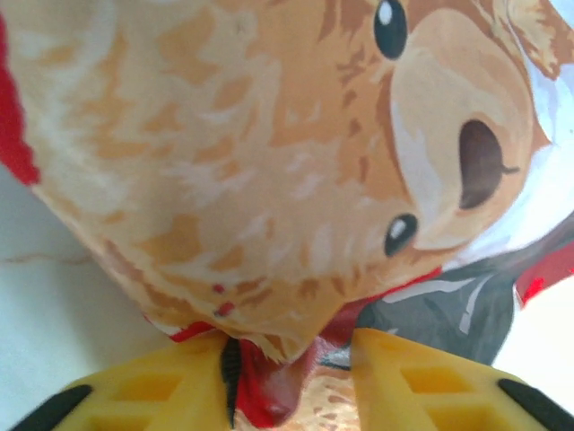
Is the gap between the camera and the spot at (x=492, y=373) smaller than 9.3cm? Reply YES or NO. YES
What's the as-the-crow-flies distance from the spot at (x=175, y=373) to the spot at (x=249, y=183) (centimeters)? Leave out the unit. 4.1
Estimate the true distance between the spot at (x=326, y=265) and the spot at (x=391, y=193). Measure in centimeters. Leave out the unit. 1.9
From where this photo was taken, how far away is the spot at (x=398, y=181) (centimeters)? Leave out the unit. 6.9
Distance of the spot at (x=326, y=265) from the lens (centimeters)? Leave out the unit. 6.9
